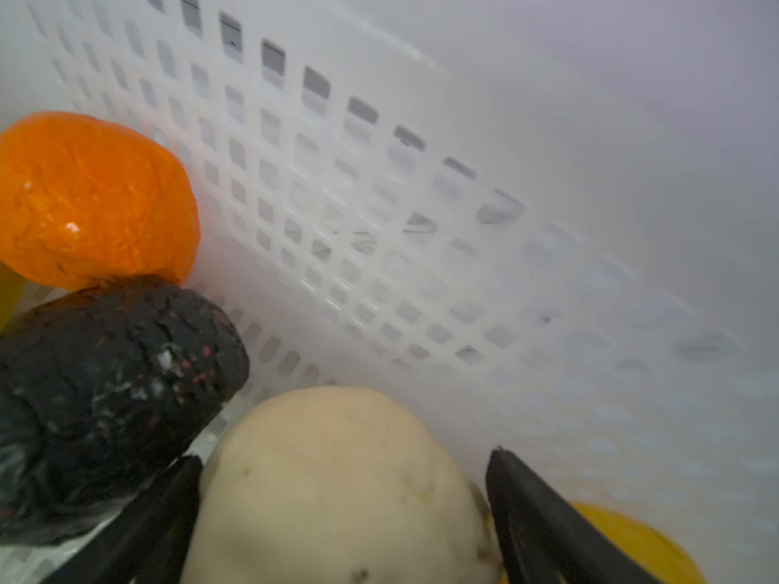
If the gripper's shell got scuffed by the glossy orange ball, which side, left or right in the camera's view, would the scuff least likely be on?
right

After a horizontal flip of this photo, the gripper would be on which side of the glossy orange ball: left or right?
left

